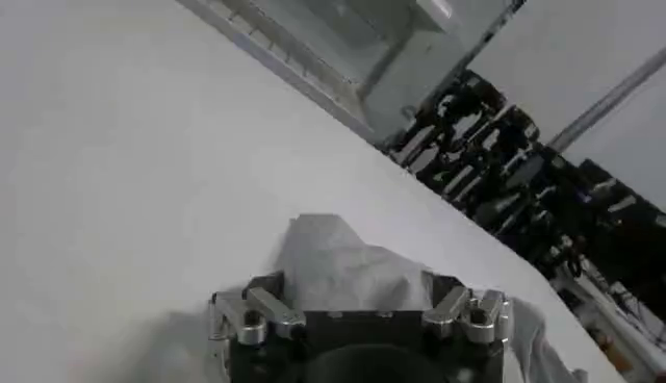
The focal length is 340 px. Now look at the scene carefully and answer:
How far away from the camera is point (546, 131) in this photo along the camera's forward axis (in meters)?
1.763

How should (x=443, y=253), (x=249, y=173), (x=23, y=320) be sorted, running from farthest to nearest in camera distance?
(x=443, y=253)
(x=249, y=173)
(x=23, y=320)

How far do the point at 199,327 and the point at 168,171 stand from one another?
0.111 metres

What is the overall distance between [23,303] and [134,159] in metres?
0.109

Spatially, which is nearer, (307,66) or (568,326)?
(568,326)

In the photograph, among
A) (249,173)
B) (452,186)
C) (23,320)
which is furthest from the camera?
(452,186)

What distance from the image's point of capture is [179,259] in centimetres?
18.5

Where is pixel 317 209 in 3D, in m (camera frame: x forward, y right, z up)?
(0.326, -0.015, -0.013)

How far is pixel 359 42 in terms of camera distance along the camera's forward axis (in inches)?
48.32

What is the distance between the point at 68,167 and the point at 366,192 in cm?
32.9

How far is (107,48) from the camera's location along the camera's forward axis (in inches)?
11.19

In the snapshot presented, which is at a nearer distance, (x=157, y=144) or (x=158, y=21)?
(x=157, y=144)

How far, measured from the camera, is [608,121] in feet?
5.760

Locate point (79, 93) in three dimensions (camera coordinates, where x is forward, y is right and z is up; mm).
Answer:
(224, -168, 68)

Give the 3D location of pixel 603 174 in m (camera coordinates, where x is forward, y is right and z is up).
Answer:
(1.761, 1.391, 0.112)

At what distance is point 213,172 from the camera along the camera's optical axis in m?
0.259

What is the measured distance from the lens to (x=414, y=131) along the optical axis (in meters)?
1.235

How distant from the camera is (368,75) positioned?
1.280 metres

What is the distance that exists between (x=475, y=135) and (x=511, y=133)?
0.311m

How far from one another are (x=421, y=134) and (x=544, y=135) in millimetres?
973

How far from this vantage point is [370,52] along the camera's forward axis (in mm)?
1248

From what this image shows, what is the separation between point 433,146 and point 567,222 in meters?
0.805

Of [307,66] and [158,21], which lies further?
[307,66]
